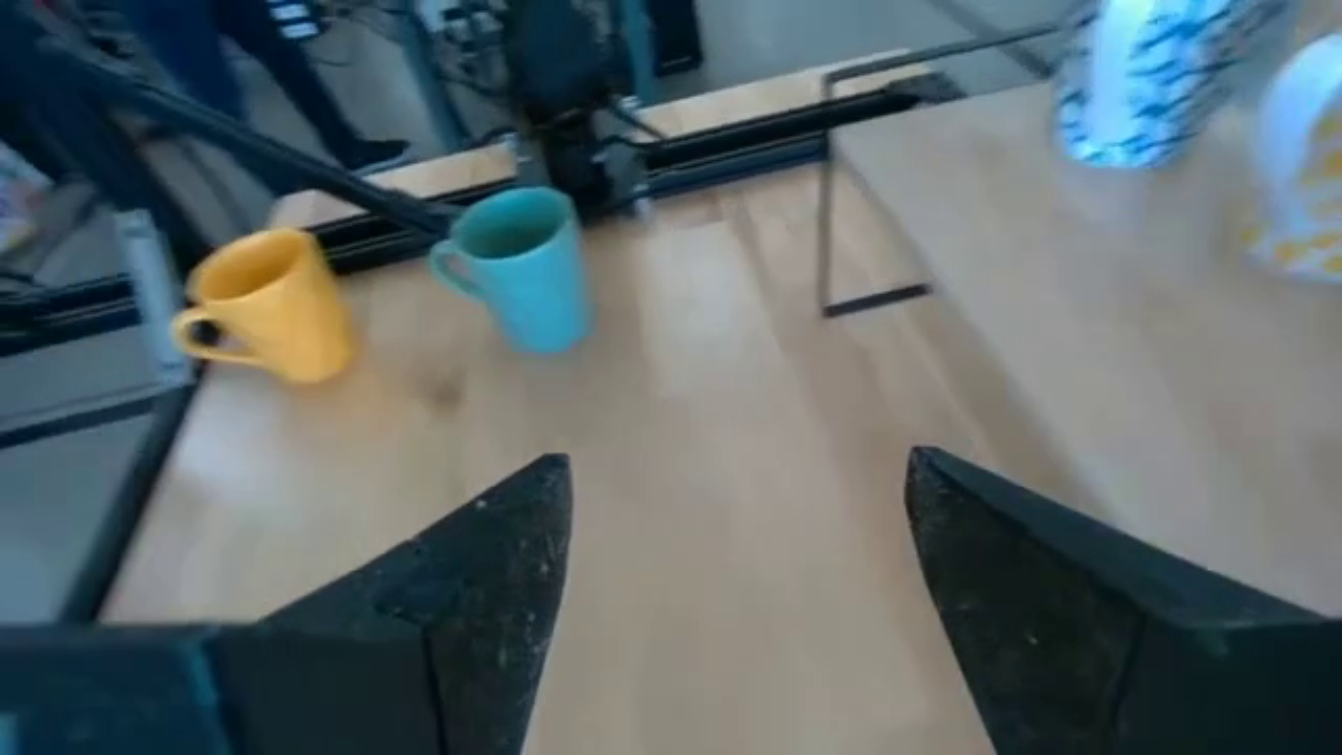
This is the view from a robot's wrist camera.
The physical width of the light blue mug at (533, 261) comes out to 0.115 metres.
